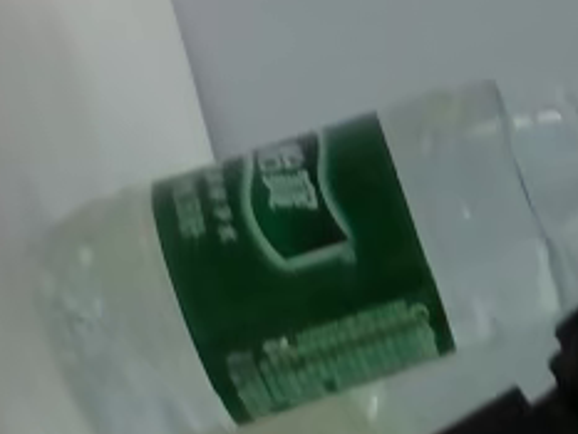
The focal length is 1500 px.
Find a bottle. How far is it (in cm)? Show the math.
Pixel: (284, 276)
Endpoints: (394, 107), (471, 348)
Size in the image = sqrt((471 - 394)^2 + (348 - 107)^2) = 253 px
Actual size ≈ 5.8 cm
Distance from the camera = focal length * actual size / size in the image = 1500 * 5.8 / 253 = 34.4 cm
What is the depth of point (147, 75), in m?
0.633
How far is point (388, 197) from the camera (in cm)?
32.8
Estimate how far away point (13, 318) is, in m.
0.299
